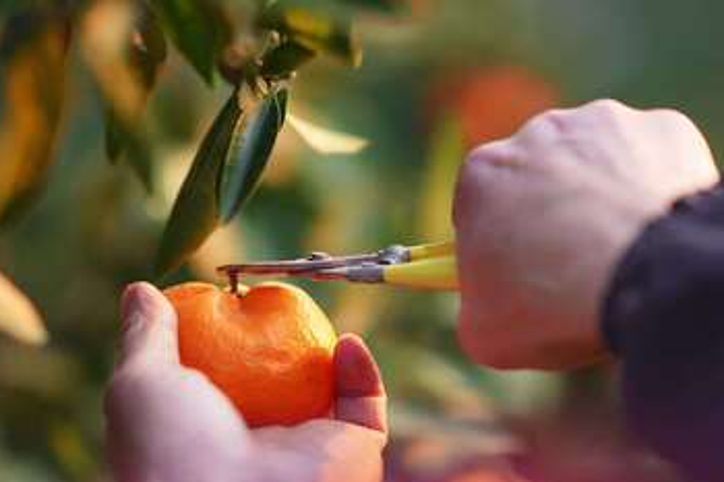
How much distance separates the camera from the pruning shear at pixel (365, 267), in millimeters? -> It's roughly 1164 millimeters from the lens.
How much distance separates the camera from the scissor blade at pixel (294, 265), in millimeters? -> It's roughly 1185 millimeters from the lens.
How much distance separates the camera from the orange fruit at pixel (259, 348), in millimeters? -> It's roughly 1179 millimeters from the lens.
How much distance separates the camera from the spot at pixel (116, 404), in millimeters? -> It's roughly 1082 millimeters from the lens.
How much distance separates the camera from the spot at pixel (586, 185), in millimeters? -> It's roughly 1065 millimeters from the lens.
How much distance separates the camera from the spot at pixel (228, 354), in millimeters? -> It's roughly 1172 millimeters from the lens.
